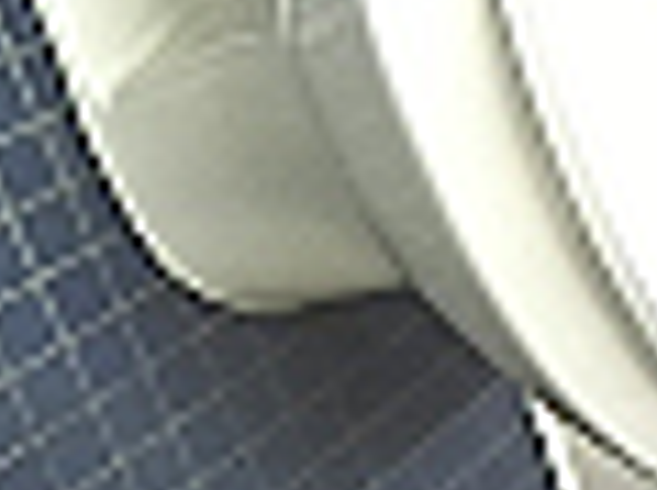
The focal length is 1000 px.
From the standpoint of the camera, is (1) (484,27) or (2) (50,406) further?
(2) (50,406)

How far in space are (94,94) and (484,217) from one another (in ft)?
1.19

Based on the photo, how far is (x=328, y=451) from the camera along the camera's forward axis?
0.89m

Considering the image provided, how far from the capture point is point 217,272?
735 millimetres

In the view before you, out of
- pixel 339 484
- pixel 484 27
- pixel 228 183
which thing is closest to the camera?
pixel 484 27

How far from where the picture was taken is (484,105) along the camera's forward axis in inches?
15.97

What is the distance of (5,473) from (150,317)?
16.6 centimetres

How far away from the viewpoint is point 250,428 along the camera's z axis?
839 millimetres

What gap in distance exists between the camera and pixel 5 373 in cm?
69.4

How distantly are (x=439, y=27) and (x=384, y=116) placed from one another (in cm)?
4.3

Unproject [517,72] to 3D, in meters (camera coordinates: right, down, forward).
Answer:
(0.069, -0.065, 0.402)

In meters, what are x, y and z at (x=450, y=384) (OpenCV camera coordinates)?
(0.110, 0.132, 0.996)

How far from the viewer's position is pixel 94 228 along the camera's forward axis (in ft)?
2.45

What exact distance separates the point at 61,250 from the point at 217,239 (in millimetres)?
125

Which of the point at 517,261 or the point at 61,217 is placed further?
the point at 61,217

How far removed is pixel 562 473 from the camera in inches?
43.32

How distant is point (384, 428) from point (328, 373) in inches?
3.33

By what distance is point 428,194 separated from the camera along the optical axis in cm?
42.1

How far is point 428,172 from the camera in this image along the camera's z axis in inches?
16.26

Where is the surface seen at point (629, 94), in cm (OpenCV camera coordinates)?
(11.3, -5.9, 42.2)

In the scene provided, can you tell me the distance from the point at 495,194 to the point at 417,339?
1.846 ft

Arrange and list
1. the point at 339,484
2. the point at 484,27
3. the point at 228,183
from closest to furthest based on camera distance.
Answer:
the point at 484,27, the point at 228,183, the point at 339,484

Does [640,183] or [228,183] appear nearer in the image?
[640,183]
